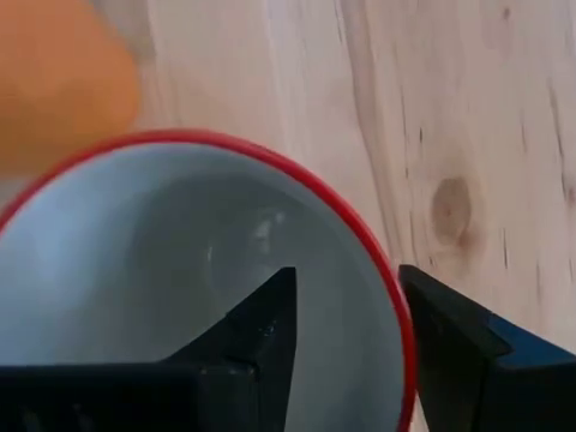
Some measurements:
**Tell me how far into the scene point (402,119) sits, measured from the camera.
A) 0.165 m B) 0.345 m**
A)

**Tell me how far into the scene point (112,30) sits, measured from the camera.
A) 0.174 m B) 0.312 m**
A)

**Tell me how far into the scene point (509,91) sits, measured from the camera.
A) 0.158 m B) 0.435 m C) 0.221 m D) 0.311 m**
A)

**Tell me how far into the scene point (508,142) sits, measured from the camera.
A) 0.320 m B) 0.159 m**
B)

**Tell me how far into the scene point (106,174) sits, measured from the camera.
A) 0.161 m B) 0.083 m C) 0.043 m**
B)

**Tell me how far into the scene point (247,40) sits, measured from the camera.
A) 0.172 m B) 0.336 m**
A)

